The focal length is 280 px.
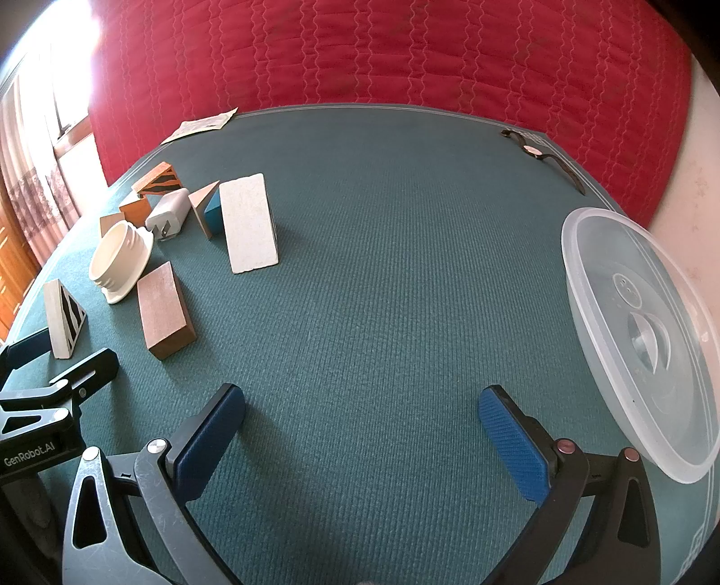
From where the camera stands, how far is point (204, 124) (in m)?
0.39

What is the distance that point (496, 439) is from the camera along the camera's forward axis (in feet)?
0.29

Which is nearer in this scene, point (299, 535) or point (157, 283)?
point (299, 535)

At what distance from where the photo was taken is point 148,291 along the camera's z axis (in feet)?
0.43

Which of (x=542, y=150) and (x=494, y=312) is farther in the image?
(x=542, y=150)

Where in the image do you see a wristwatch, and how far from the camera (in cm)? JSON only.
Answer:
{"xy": [533, 151], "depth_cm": 30.0}

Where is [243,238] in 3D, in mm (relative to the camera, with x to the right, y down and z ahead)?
(-71, -41, 155)

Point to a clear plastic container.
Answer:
[639, 333]

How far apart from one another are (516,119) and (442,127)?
22.9 cm

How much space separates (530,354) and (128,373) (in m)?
0.22

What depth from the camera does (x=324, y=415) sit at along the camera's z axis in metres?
0.11

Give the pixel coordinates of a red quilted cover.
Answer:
(383, 54)

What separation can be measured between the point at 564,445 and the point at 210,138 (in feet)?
1.70

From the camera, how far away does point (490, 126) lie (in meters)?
0.37

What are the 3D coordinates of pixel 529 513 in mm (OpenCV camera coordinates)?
(71, 88, 76)

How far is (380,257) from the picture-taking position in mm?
164

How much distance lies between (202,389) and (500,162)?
0.36 meters

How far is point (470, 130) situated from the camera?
0.34 m

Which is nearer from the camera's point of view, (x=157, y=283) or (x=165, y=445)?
(x=165, y=445)

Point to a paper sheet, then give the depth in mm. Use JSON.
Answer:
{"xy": [203, 124], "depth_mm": 387}

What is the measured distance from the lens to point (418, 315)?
5.47 inches

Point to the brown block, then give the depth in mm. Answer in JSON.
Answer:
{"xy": [162, 311], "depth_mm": 123}
